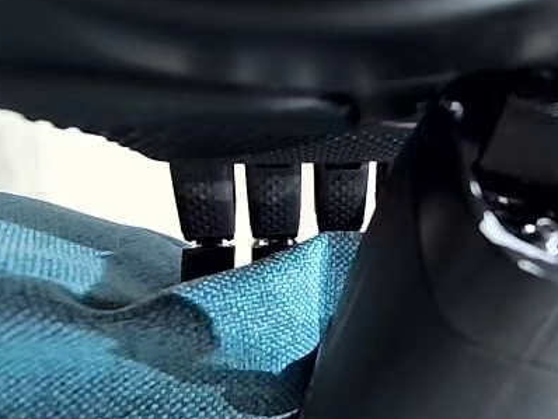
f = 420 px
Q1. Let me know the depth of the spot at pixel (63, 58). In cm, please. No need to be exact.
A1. 6cm.

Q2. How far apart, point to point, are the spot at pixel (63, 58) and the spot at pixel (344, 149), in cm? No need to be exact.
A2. 5cm.

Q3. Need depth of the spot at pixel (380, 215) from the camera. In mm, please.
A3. 73mm.

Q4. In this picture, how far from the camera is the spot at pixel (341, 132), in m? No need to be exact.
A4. 0.08m.

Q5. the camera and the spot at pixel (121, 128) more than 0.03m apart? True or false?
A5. True.

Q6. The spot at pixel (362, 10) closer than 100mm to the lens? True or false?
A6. True.

